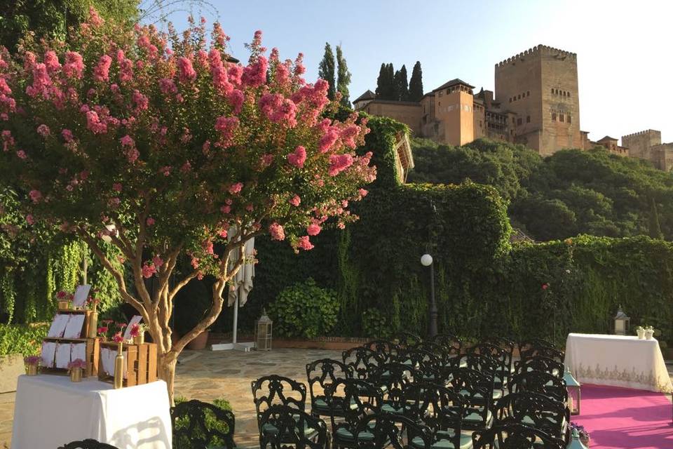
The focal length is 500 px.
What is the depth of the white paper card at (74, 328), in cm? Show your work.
Edges: (77, 314), (70, 338)
Real span ≈ 19.5 cm
Span in pixels = sqrt((77 - 70)^2 + (338 - 314)^2) = 25 px
Distance = focal length * real span / span in pixels = 500 * 19.5 / 25 = 390.0 cm
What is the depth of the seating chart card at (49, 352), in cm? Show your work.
Edges: (49, 341), (45, 367)
Real span ≈ 20.1 cm
Span in pixels = sqrt((49 - 45)^2 + (367 - 341)^2) = 26 px
Distance = focal length * real span / span in pixels = 500 * 20.1 / 26 = 386.5 cm
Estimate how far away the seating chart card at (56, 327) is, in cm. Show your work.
Edges: (62, 313), (53, 337)
Real span ≈ 19.9 cm
Span in pixels = sqrt((62 - 53)^2 + (337 - 313)^2) = 26 px
Distance = focal length * real span / span in pixels = 500 * 19.9 / 26 = 382.7 cm
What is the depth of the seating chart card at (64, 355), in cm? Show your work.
Edges: (63, 343), (62, 368)
Real span ≈ 19.6 cm
Span in pixels = sqrt((63 - 62)^2 + (368 - 343)^2) = 25 px
Distance = focal length * real span / span in pixels = 500 * 19.6 / 25 = 392.0 cm
